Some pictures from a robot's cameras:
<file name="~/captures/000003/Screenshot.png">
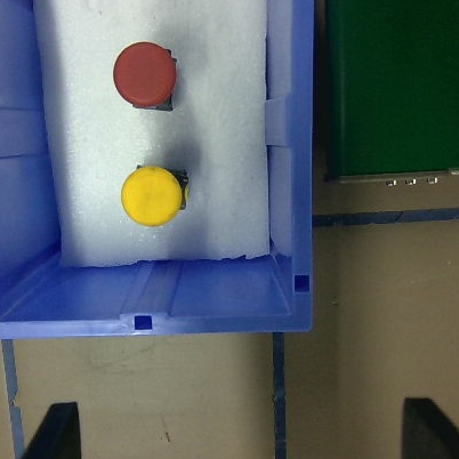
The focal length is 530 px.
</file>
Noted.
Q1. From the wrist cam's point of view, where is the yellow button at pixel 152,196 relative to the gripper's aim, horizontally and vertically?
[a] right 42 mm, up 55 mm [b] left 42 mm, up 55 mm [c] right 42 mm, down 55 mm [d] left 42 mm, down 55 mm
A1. b

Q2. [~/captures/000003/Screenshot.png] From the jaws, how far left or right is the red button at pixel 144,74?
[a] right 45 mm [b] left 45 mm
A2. b

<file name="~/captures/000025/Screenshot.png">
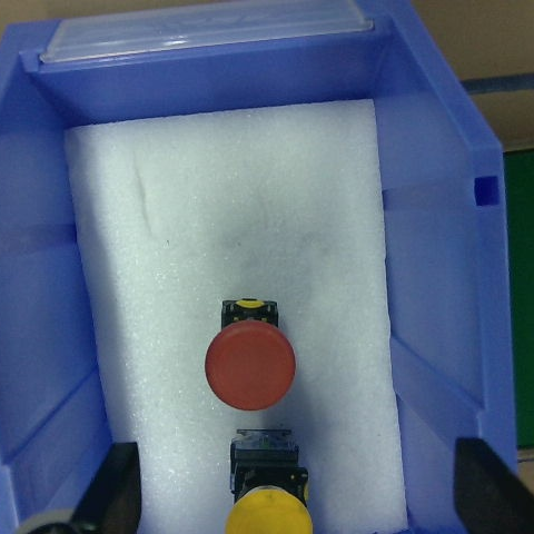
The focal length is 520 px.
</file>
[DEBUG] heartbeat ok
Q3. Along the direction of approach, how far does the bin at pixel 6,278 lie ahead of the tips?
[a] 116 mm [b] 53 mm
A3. b

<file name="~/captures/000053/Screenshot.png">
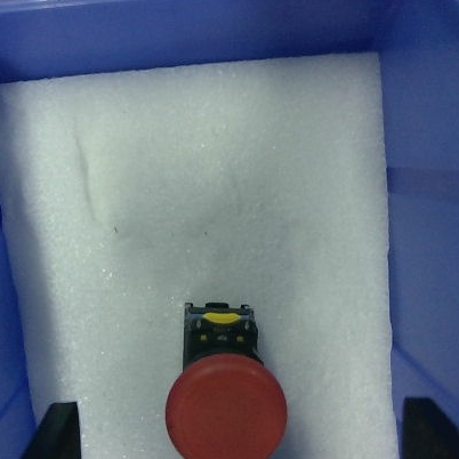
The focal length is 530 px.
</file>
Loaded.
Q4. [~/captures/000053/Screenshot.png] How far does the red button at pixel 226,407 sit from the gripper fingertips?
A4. 7 mm

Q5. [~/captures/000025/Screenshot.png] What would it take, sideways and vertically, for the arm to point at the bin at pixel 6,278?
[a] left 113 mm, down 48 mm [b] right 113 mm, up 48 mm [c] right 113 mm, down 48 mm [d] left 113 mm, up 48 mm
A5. d

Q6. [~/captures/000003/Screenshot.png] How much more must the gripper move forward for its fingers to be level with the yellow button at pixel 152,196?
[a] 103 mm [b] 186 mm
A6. b

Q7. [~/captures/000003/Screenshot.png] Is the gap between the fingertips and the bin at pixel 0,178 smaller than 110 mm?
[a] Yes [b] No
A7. b

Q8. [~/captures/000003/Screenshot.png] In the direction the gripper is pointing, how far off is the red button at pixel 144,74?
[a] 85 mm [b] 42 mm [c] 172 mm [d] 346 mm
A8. c

